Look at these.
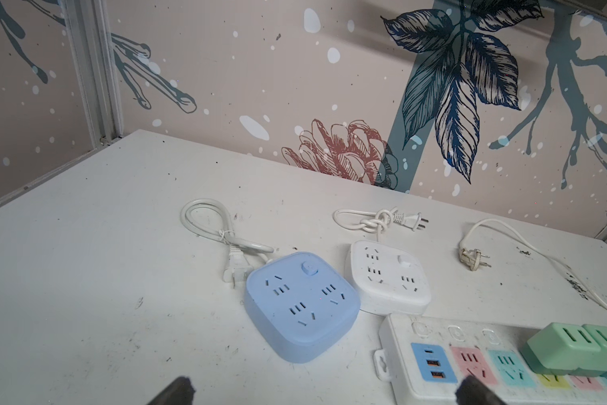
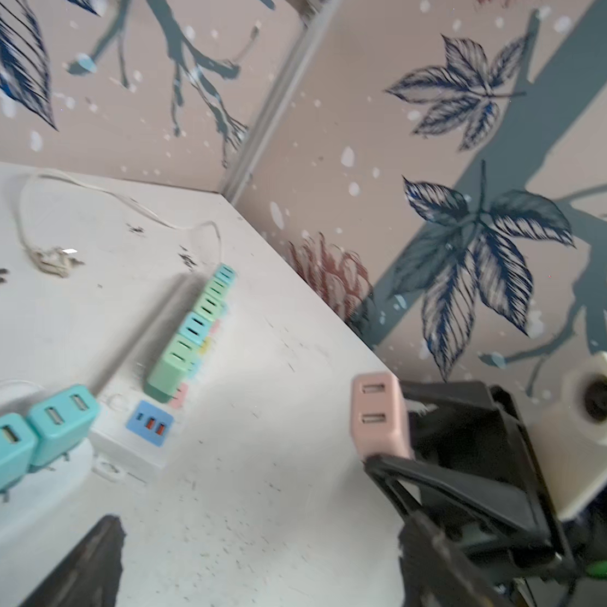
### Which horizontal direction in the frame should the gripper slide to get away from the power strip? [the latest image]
right

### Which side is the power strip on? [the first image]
right

